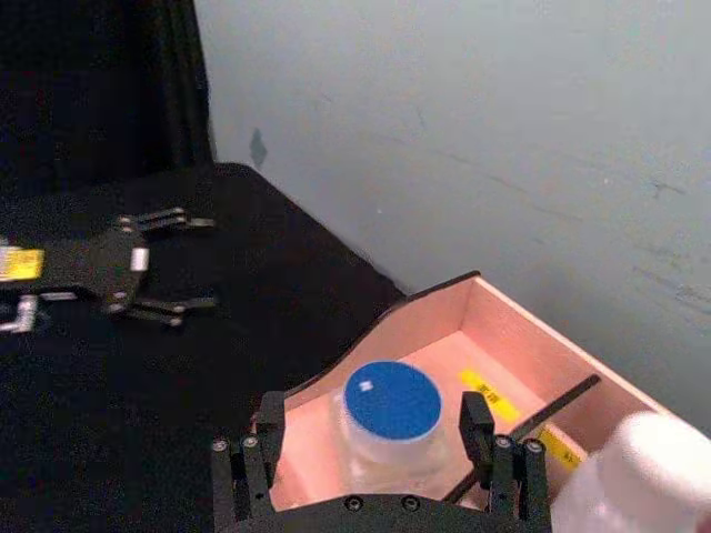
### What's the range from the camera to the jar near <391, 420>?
22.2 centimeters

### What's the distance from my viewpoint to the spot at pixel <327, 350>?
44.9 centimeters

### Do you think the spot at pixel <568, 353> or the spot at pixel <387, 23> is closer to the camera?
the spot at pixel <568, 353>

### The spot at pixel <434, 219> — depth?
46.2 centimeters

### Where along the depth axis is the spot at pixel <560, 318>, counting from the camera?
37.3 centimeters

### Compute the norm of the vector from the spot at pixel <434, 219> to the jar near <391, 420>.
28.0 centimeters

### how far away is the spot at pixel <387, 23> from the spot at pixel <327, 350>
33.1 centimeters

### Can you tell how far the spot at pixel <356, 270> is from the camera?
56.7 centimeters

